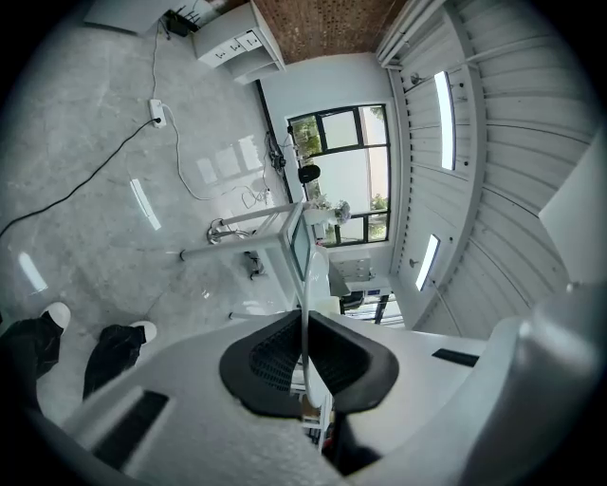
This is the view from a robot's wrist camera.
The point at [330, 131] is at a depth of 2.79 m.
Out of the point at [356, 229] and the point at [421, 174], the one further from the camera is the point at [356, 229].
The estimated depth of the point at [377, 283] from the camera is 4.64 m.
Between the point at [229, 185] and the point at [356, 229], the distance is 3.60 m.
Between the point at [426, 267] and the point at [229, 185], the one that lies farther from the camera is the point at [426, 267].
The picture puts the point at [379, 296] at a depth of 5.01 m.
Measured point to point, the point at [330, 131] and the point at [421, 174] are 2.19 m apart.
